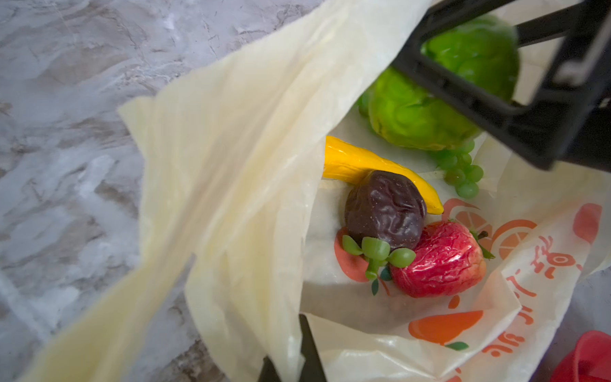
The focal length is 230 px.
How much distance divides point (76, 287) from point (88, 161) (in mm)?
73

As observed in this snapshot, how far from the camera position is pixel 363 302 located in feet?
0.51

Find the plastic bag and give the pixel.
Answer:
(237, 161)

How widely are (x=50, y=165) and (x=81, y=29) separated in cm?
11.8

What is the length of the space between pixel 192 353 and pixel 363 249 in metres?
0.11

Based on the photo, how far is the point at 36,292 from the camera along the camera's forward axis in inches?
4.30

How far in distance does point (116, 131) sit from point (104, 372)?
0.445 ft

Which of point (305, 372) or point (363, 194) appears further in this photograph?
point (363, 194)

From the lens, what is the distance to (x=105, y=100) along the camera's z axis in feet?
0.53

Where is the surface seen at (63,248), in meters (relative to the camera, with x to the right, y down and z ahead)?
(-0.133, 0.030, 0.120)

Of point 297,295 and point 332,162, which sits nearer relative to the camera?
point 297,295

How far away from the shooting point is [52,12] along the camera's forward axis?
0.577ft

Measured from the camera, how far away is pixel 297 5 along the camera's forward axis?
0.31 m

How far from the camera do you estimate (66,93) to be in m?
0.15

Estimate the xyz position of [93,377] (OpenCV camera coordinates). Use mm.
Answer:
(-96, 79, 98)

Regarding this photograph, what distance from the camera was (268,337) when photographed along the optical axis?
0.08 m

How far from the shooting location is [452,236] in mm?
157

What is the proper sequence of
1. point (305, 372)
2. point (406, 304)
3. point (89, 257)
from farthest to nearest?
point (406, 304), point (89, 257), point (305, 372)

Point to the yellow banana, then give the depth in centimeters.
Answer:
(356, 161), 17.2 centimeters
